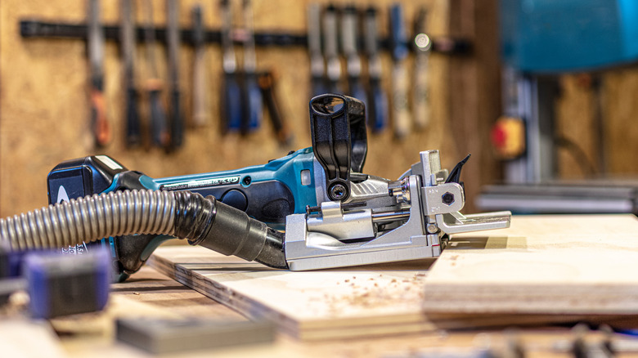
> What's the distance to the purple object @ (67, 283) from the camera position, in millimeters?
617 millimeters
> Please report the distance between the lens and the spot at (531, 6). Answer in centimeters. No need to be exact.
148 centimeters
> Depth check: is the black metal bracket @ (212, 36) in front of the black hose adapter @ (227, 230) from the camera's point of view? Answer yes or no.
no
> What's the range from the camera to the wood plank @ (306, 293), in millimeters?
707 millimeters
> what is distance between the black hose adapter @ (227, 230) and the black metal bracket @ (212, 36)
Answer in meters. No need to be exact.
0.97 meters
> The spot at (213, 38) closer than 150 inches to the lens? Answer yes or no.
yes
